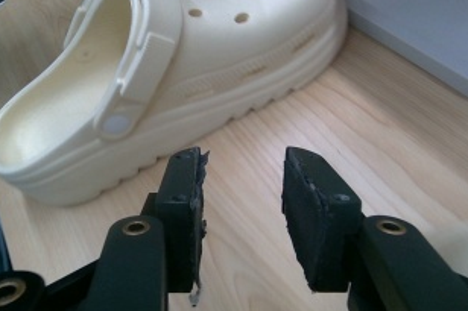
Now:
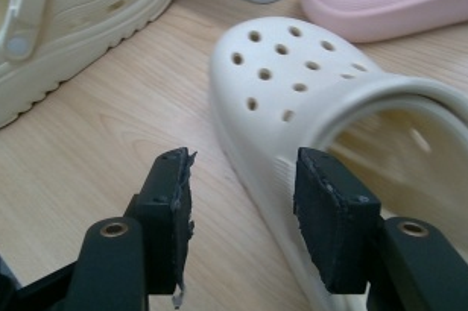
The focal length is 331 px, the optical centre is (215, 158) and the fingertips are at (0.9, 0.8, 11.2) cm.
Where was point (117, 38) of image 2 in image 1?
[244, 108]
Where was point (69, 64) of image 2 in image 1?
[174, 139]
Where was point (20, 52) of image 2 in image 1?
[117, 131]
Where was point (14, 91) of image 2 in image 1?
[101, 169]
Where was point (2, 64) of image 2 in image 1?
[93, 141]
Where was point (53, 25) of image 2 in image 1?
[167, 96]
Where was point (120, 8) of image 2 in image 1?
[259, 74]
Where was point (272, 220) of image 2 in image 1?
out of view
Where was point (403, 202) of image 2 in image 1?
out of view
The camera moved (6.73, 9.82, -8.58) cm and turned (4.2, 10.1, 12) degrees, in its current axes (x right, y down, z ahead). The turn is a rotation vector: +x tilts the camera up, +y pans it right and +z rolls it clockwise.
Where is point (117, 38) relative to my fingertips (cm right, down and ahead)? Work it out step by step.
In image 1: (244, 108)
Lens distortion: small
Without the rotation = (244, 108) rotated by (-4.2, -10.1, -12) degrees = (177, 134)
Shift in y = 134 - 38 = 96 px
Pixels from centre = 134 - 158 = -24 px
Depth = (focal length × move down - pixels from centre × move ahead) / shift = (331 × 9.82 - (-24) × (-8.58)) / 96 = (3250.42 - 205.92) / 96 = 3044.5 / 96 = 31.7 cm
Right of the camera ≈ -9.5 cm
Down from the camera ≈ -11.6 cm
From the fingertips = (right, down, depth) - fingertips = (-9.5, -11.6, 31.7) - (0.9, 0.8, 11.2) = (-10.4, -12.4, 20.5) cm
Between the fingers? no
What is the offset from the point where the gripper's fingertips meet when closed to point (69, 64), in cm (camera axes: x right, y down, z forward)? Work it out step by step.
In image 1: (174, 139)
Lens distortion: small
Without the rotation = (174, 139) rotated by (-4.2, -10.1, -12) degrees = (113, 178)
Shift in y = 178 - 64 = 114 px
Pixels from centre = 178 - 158 = 20 px
Depth = (focal length × move down - pixels from centre × move ahead) / shift = (331 × 9.82 - 20 × (-8.58)) / 114 = (3250.42 - (-171.6)) / 114 = 3422.02 / 114 = 30.0 cm
Right of the camera ≈ -13.4 cm
Down from the camera ≈ -8.6 cm
From the fingertips = (right, down, depth) - fingertips = (-13.4, -8.6, 30.0) - (0.9, 0.8, 11.2) = (-14.3, -9.4, 18.8) cm
Between the fingers? no
